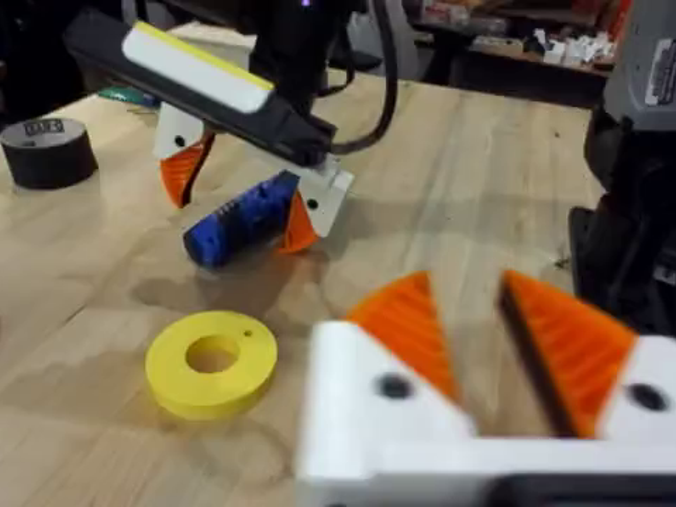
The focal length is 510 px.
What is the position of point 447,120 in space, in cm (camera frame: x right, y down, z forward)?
(17.0, -20.7, 79.8)

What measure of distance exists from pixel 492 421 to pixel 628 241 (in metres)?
0.20

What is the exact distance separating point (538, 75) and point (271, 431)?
1798 mm

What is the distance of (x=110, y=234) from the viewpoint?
19.50 inches

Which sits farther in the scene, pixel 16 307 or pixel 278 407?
pixel 16 307

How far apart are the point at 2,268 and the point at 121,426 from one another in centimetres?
21.9

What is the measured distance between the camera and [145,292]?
430 mm

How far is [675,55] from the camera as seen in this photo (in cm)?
35.2

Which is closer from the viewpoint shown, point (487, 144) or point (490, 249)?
point (490, 249)

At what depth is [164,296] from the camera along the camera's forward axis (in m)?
0.43

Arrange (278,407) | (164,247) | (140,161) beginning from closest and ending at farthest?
(278,407) → (164,247) → (140,161)

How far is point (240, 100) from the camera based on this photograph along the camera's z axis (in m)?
0.32

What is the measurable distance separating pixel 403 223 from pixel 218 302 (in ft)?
0.71

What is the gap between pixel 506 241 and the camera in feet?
1.72

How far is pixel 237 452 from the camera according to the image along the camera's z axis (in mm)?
312

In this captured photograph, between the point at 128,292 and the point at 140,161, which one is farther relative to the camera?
the point at 140,161

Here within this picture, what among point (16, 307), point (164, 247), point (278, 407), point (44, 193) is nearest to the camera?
point (278, 407)

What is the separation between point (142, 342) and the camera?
1.257 feet

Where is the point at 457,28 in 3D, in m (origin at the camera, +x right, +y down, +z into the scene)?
(0.410, -0.774, 1.773)

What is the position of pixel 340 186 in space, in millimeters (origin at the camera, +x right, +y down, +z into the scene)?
(2, -55, 423)

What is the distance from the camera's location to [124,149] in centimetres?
64.8

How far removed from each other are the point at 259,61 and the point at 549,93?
166.1cm

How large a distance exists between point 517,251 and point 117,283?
37.5 centimetres
